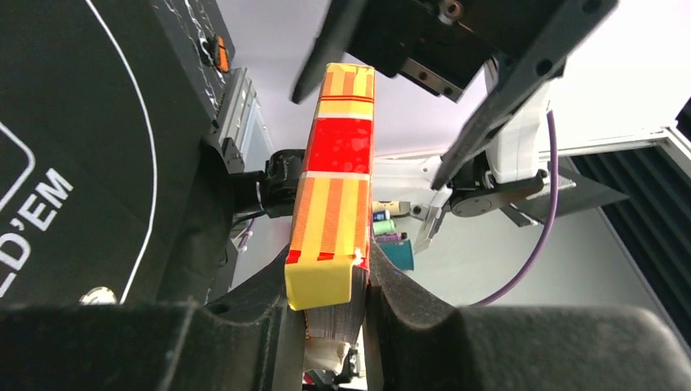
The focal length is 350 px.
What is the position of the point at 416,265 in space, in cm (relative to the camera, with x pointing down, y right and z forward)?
(55.8, 65.3, 296.2)

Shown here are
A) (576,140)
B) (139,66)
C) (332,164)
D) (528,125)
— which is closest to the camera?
(332,164)

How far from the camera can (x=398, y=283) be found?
9.1 centimetres

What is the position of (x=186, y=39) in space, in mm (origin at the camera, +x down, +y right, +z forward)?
(-216, -207, 473)

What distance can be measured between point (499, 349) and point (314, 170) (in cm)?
7.9

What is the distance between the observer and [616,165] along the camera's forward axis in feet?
9.79

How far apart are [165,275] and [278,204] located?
173 mm

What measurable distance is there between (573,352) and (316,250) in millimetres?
60

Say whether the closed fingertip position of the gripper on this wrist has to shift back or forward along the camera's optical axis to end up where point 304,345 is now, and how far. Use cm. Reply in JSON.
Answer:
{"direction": "back", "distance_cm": 3.3}

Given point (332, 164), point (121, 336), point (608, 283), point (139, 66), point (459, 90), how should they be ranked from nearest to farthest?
point (121, 336), point (332, 164), point (459, 90), point (139, 66), point (608, 283)

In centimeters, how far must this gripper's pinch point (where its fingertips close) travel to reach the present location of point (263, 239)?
57.3

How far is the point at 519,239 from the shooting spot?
3.02 metres

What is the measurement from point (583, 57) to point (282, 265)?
2.754ft

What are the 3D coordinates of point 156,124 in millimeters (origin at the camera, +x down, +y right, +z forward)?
(-82, -200, 383)

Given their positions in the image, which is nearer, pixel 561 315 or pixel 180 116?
pixel 561 315

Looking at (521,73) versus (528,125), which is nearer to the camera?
(521,73)

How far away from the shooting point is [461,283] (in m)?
2.81

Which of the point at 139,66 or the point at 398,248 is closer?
the point at 139,66

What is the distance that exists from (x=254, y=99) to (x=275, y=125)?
85mm

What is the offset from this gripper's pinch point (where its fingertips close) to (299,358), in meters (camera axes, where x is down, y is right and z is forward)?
(0.031, -0.010, -0.041)

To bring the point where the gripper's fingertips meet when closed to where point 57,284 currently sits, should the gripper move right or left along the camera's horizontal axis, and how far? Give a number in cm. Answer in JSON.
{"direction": "left", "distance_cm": 19.6}

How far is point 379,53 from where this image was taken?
235 millimetres

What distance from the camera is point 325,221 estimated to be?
91mm

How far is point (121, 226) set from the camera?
31.3 centimetres

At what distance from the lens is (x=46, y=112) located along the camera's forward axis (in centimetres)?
25.1

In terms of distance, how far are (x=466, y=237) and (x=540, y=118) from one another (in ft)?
9.43

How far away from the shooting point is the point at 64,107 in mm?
268
